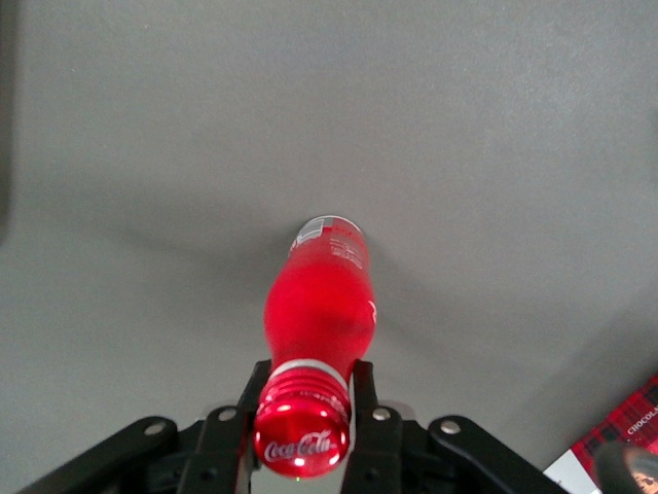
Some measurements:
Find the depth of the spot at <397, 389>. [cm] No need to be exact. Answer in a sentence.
Seen from the camera, the spot at <397, 389> lies at a depth of 32 centimeters.
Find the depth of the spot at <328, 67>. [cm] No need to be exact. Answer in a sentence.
Seen from the camera, the spot at <328, 67> lies at a depth of 26 centimeters.
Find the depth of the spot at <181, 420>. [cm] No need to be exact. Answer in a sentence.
Seen from the camera, the spot at <181, 420> lies at a depth of 34 centimeters.
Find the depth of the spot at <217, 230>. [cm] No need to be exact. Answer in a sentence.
Seen from the camera, the spot at <217, 230> lies at a depth of 29 centimeters.
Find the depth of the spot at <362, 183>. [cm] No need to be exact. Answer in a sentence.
Seen from the camera, the spot at <362, 183> lies at a depth of 28 centimeters.
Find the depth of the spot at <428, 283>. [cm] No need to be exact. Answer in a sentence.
Seen from the camera, the spot at <428, 283> lies at a depth of 30 centimeters.
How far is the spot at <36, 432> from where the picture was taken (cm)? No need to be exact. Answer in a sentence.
The spot at <36, 432> lies at roughly 34 centimeters from the camera.
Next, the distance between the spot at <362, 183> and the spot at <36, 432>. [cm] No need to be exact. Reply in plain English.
Straight-line distance, the spot at <362, 183> to the spot at <36, 432>: 35 centimeters.
